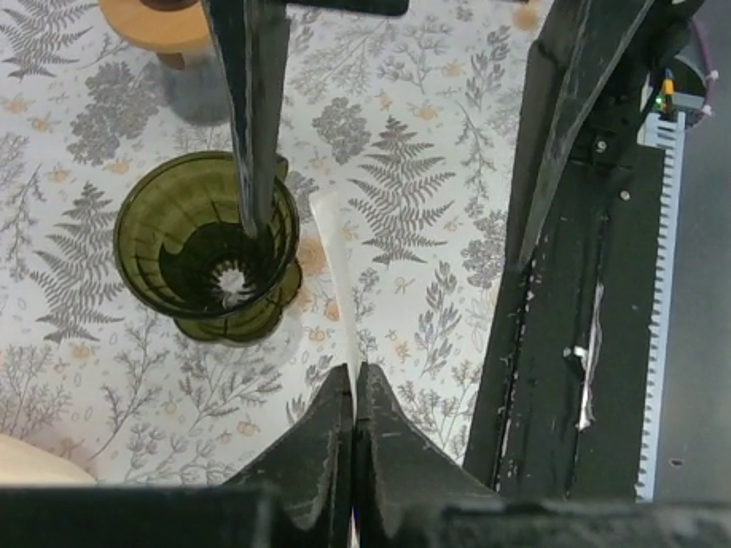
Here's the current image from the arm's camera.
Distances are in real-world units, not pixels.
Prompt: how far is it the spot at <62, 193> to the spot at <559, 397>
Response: Looks like 494 mm.

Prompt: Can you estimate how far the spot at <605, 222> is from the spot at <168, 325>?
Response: 414 mm

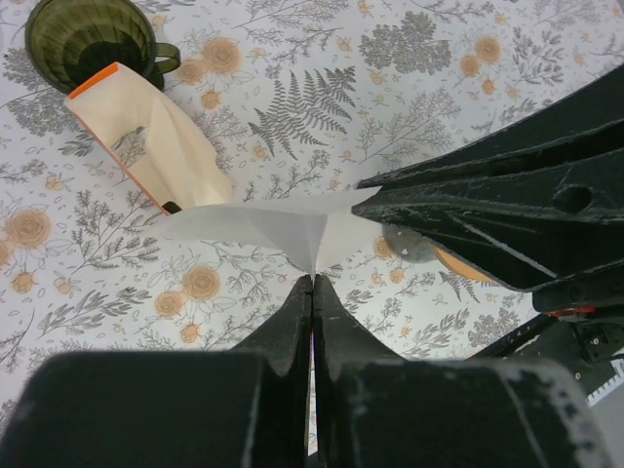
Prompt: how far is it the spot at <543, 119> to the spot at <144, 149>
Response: Looks like 400 mm.

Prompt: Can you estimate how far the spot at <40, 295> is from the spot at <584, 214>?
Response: 460 mm

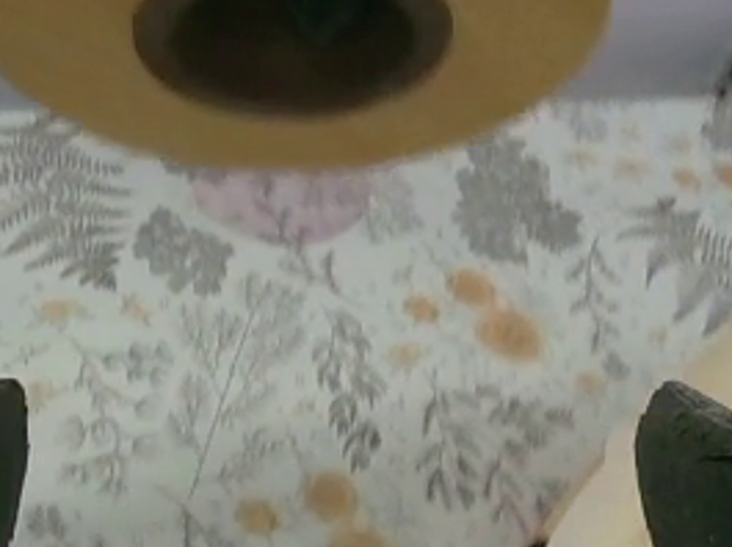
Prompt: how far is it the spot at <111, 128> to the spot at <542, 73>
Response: Looks like 92 mm.

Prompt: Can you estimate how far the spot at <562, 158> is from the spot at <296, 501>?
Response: 345 mm

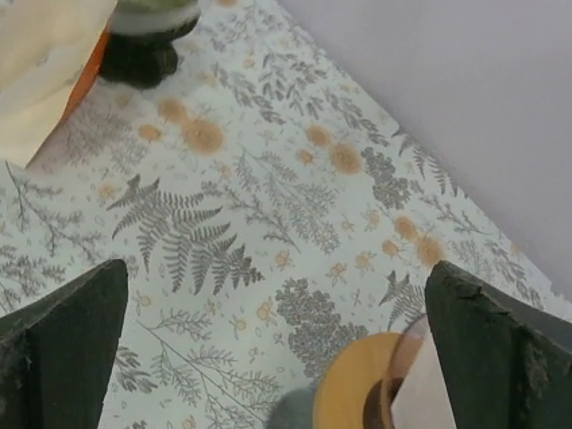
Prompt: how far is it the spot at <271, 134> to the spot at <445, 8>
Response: Looks like 236 mm.

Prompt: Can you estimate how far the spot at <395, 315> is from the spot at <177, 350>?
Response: 234 mm

